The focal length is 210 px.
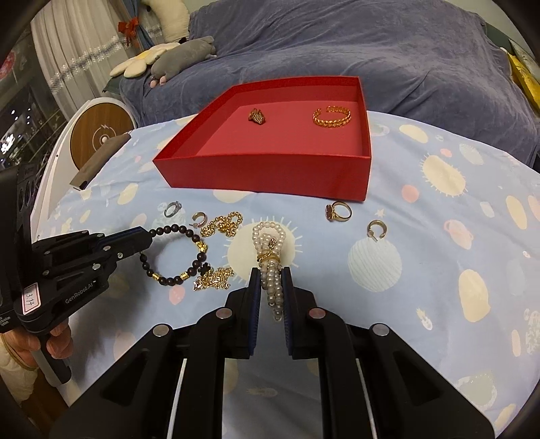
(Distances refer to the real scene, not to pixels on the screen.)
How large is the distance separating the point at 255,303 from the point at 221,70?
95.0 centimetres

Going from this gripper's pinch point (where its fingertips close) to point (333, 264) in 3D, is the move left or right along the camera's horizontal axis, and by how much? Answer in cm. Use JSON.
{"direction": "right", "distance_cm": 4.8}

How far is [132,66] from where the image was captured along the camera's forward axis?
0.804 metres

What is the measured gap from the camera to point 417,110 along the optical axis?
1.652ft

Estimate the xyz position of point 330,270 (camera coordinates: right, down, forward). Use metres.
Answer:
(0.047, 0.039, 0.153)

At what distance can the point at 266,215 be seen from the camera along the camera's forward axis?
0.642 feet

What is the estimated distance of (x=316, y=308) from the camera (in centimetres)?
8.2

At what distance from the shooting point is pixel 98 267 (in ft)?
0.358

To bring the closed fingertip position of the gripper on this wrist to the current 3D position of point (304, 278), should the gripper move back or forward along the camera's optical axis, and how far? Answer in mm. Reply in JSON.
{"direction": "forward", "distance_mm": 25}

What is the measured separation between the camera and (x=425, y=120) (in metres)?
0.504

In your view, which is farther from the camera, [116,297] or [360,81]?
[360,81]

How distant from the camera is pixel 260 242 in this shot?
0.136m

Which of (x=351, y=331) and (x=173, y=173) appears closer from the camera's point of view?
(x=351, y=331)

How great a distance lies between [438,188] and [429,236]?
6.9 centimetres

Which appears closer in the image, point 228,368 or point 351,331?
point 351,331

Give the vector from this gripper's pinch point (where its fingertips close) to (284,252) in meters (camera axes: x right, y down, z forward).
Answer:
(0.010, -0.009, 0.040)

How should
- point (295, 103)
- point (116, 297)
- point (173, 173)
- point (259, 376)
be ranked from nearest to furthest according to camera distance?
point (259, 376)
point (116, 297)
point (173, 173)
point (295, 103)

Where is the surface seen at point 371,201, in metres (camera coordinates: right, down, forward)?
(0.096, -0.017, 0.180)

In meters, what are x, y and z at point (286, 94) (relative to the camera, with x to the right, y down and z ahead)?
(0.029, -0.228, 0.330)

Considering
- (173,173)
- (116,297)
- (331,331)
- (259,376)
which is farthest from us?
(173,173)

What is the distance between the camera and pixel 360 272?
146 millimetres

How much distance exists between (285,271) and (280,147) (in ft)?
0.612

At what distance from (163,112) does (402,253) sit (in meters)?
1.195

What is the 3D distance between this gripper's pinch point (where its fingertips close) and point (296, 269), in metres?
0.036

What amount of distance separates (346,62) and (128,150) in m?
0.725

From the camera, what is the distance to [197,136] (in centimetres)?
28.8

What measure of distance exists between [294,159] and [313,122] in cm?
15.6
